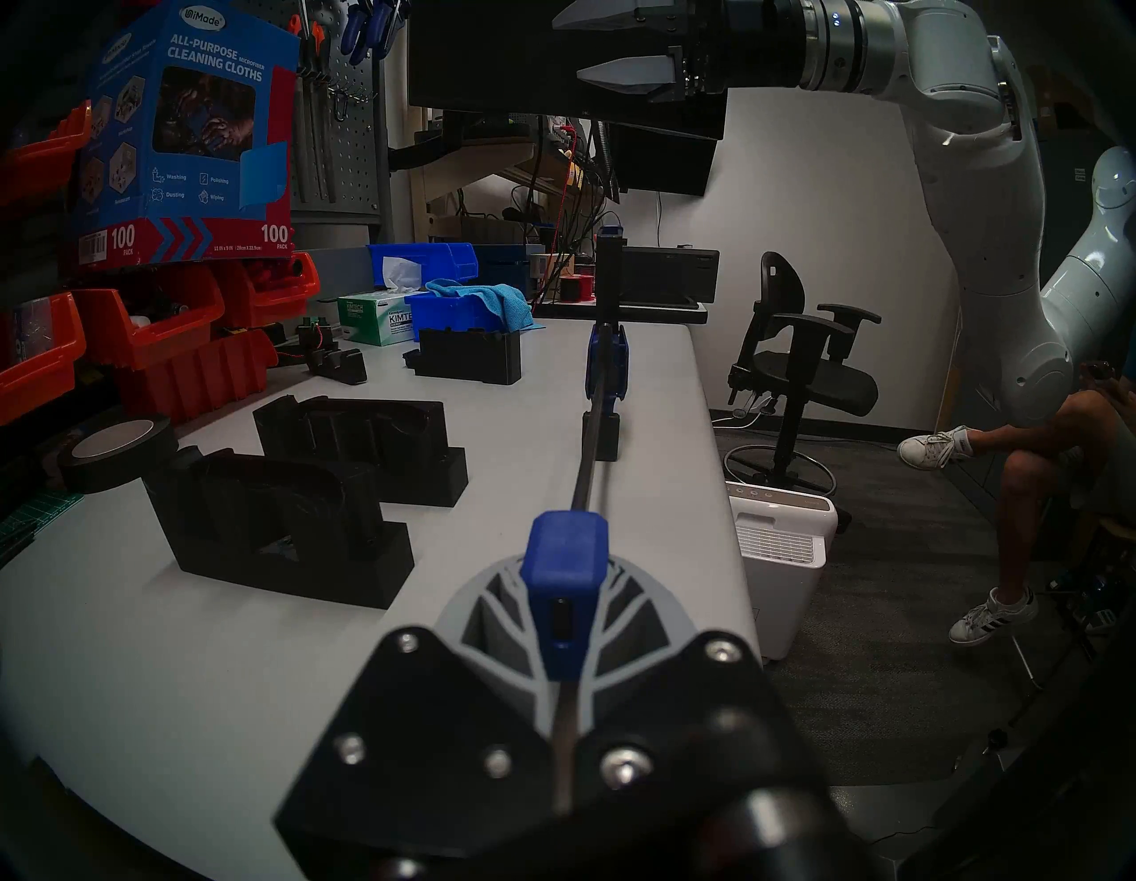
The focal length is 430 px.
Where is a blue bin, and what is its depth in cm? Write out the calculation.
Position in the image: (435, 313)
Opposite edges: (411, 317), (487, 308)
Apparent size = √((487 − 411)² + (317 − 308)²) = 77 px
True size ≈ 12.6 cm
Distance = focal length × true size ÷ apparent size = 430 × 12.6 ÷ 77 = 70.4 cm
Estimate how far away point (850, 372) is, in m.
1.554
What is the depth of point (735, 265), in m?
2.305
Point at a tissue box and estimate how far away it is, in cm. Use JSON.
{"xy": [376, 319], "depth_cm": 67.1}
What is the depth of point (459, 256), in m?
0.788
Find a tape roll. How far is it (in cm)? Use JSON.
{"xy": [143, 438], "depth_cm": 29.3}
